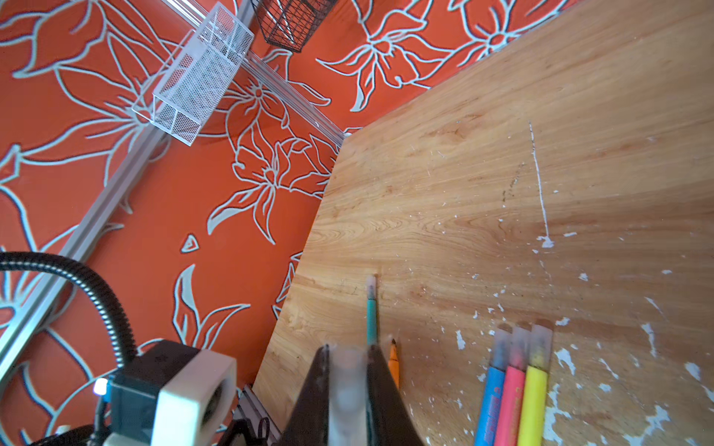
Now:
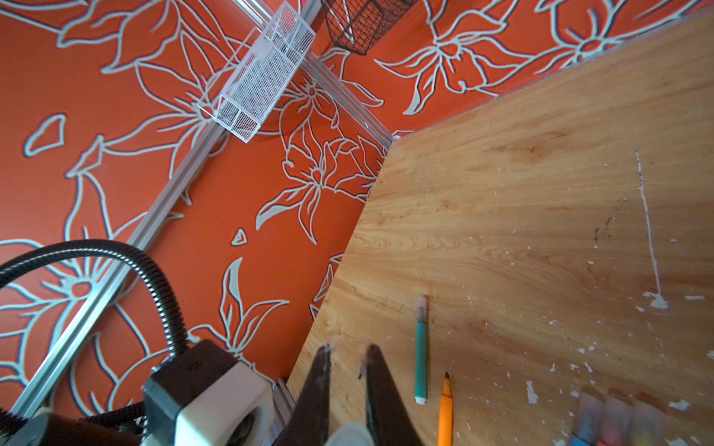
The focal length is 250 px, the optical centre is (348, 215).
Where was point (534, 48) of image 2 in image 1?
[452, 43]
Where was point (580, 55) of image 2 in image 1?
[490, 48]
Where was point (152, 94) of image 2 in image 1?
[77, 100]
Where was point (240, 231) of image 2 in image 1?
[190, 237]
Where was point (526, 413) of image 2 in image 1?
[457, 358]
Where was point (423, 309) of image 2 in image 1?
[373, 287]
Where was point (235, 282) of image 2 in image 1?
[188, 290]
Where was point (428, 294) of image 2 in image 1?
[377, 273]
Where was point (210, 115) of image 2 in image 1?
[147, 119]
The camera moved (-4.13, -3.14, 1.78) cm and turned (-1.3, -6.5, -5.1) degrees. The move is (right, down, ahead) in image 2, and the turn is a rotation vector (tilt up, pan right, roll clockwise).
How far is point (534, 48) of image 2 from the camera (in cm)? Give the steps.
Same point in image 1: (452, 43)
Lens distortion: small, but non-square pixels can throw off triangulation
Estimated depth ≈ 45.5 cm
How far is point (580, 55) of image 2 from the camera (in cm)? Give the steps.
Same point in image 1: (490, 48)
Lens distortion: small, but non-square pixels can throw off triangulation
Estimated depth ≈ 43.1 cm
